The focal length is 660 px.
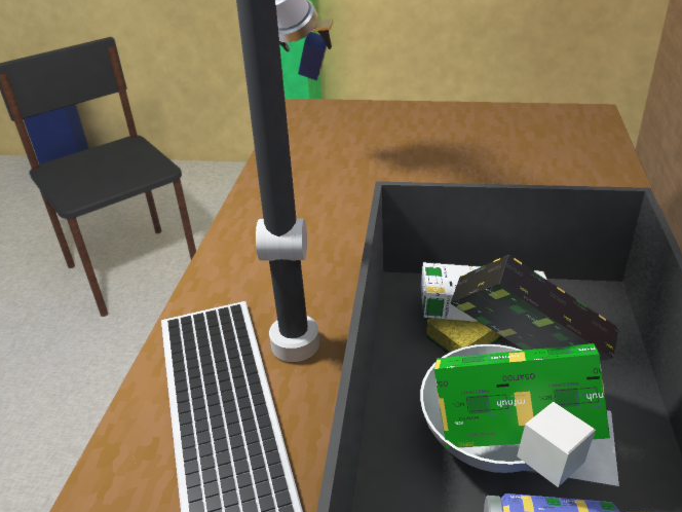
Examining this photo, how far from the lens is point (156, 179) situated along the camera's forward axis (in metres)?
2.310

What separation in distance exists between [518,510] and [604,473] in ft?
0.568

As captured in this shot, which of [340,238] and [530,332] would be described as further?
[340,238]

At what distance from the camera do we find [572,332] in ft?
2.340

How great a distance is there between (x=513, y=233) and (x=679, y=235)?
1260mm

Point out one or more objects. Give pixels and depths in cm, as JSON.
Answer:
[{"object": "box", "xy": [518, 392], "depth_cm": 70.6}, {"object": "cube", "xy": [555, 443], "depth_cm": 63.3}, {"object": "block", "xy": [312, 56], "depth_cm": 114.5}]

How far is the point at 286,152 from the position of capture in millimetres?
774

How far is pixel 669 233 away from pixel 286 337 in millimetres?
532

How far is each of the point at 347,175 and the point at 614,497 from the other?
0.813 m

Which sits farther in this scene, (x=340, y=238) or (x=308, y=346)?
(x=340, y=238)

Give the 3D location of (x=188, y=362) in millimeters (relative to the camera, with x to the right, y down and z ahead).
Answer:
(-213, 148, 926)

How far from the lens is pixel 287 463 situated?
2.584 ft

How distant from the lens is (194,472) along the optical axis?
78.3cm

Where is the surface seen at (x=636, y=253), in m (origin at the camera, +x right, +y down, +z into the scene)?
(0.439, -0.004, 0.969)

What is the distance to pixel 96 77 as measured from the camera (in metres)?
2.406

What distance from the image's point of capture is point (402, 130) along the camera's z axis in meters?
1.515

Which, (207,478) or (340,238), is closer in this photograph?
(207,478)

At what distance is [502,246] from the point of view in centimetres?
102.6
